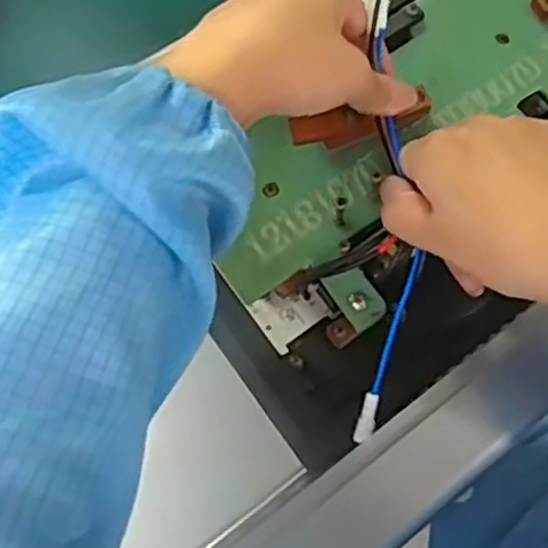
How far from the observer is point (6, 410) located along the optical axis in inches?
8.79

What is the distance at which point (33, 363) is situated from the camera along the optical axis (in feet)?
0.746

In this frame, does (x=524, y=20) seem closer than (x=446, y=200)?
No

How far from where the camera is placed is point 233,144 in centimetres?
24.9

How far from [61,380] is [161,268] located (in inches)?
1.83

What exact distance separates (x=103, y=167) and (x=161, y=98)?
34mm

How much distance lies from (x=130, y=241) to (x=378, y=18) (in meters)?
0.182

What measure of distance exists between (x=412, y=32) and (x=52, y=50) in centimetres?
21.9

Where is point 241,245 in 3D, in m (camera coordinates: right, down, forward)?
(-0.015, -0.014, 0.359)

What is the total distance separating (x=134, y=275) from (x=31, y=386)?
0.145 feet

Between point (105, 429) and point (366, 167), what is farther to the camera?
point (366, 167)

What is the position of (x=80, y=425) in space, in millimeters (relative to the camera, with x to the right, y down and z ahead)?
(-58, 45, 233)

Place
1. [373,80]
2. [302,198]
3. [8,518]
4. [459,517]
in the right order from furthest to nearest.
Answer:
[459,517] → [302,198] → [373,80] → [8,518]

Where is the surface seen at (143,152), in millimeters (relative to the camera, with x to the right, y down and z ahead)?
(-40, -38, 231)

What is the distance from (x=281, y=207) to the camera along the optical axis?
14.45 inches

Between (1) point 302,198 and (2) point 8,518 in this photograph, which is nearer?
(2) point 8,518

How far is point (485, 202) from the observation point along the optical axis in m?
0.290

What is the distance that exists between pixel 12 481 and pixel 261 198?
0.190 m

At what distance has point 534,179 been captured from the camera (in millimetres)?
286

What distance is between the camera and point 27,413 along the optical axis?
0.735ft

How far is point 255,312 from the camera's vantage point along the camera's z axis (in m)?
0.395

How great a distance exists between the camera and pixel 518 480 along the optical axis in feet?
1.705

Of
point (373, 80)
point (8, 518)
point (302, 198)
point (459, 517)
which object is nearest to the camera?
point (8, 518)
